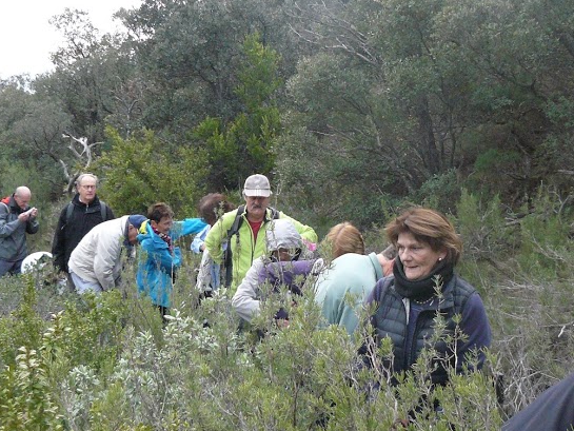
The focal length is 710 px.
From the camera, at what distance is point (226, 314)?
333 centimetres

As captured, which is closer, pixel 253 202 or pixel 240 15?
pixel 253 202

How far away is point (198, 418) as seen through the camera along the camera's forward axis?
6.69 ft

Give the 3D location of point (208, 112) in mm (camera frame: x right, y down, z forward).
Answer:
(-1825, -2392, 16455)

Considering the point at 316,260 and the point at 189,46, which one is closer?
the point at 316,260

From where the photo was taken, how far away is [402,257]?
9.03 feet

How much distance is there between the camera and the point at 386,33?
9263 mm

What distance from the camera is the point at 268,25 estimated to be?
1744 cm

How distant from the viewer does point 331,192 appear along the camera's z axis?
10160mm

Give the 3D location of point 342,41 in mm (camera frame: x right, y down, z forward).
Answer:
(921, -2865, 11662)

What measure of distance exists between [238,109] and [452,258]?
45.8ft

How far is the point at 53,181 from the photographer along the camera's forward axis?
19.2 m

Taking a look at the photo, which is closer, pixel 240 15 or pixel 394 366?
pixel 394 366

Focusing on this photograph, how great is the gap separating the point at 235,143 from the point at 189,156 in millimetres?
1790

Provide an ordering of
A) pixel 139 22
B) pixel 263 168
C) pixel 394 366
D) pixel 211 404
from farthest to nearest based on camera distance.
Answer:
pixel 139 22 → pixel 263 168 → pixel 394 366 → pixel 211 404

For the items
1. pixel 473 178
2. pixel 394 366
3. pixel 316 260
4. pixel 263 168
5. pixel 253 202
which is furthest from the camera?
pixel 263 168

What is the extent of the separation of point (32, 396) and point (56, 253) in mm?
3881

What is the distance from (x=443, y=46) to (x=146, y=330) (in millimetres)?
5943

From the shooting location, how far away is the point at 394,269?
2.75m

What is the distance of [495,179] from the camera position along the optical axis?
29.9 feet

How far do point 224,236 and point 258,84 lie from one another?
10906mm

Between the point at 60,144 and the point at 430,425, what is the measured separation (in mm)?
21161

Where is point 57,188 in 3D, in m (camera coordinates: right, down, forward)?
(-6.08, -0.73, 18.93)
